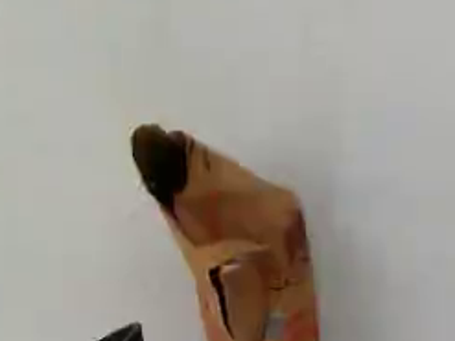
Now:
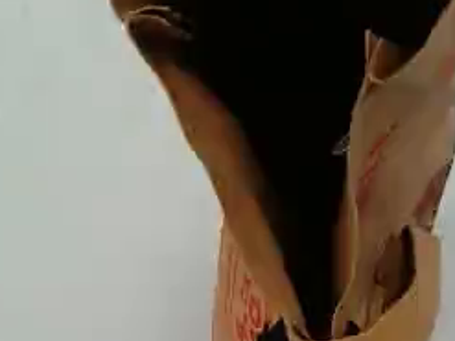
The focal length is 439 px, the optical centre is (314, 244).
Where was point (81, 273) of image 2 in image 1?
[8, 329]
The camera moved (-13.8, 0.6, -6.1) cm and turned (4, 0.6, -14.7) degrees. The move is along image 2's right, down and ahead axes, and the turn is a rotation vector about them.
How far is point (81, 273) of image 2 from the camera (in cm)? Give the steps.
Match in image 1: (8, 329)
Lens distortion: small
Without the rotation = (8, 329) rotated by (-4, -0.6, 14.7) degrees = (-18, 279)
Disparity in x = -18 - 81 = -99 px
Pixels from centre = -18 - 314 = -332 px
Depth = (focal length * move right - pixels from centre * move ahead) / disparity = (439 * (-13.8) - (-332) * (-6.1)) / (-99) = (-6058.2 - 2025.2) / (-99) = -8083.4 / (-99) = 81.7 cm
